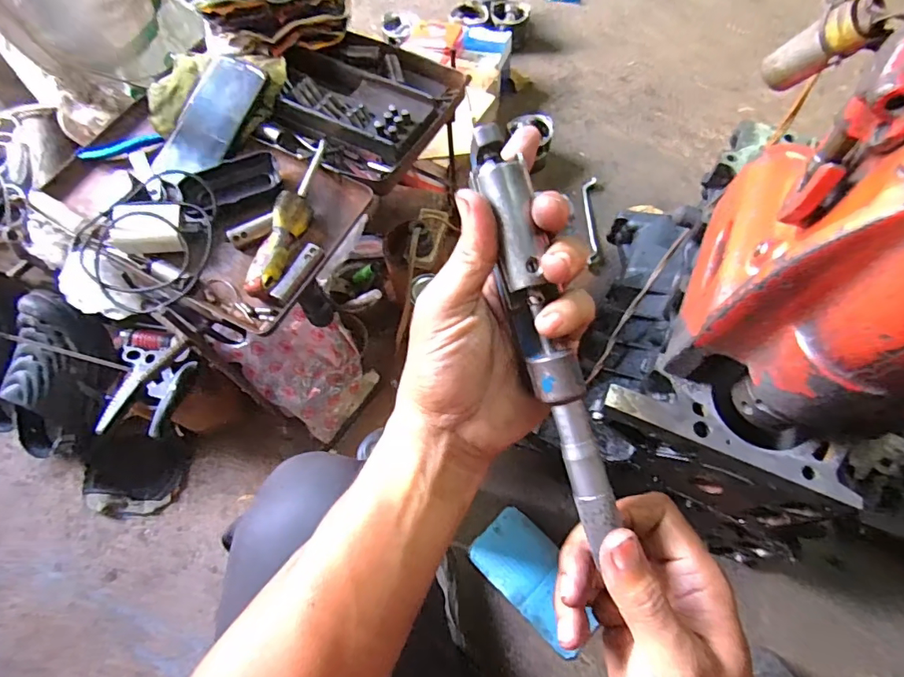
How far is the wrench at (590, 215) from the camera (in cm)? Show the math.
Edges: (589, 179), (593, 265)
Actual size across the line of sight: about 17.2 cm
Size in the image = sqrt((593 - 589)^2 + (265 - 179)^2) = 86 px
Focal length: about 490 px
Depth = focal length * actual size / size in the image = 490 * 17.2 / 86 = 98.0 cm
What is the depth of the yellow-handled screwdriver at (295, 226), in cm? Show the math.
Edges: (324, 140), (270, 289)
Actual size across the line of sight: about 16.9 cm
Size in the image = sqrt((324 - 270)^2 + (289 - 140)^2) = 158 px
Depth = focal length * actual size / size in the image = 490 * 16.9 / 158 = 52.4 cm
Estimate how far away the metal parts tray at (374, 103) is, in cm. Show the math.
Edges: (286, 54), (453, 120)
Actual size across the line of sight: about 21.9 cm
Size in the image = sqrt((453 - 286)^2 + (120 - 54)^2) = 180 px
Depth = focal length * actual size / size in the image = 490 * 21.9 / 180 = 59.6 cm
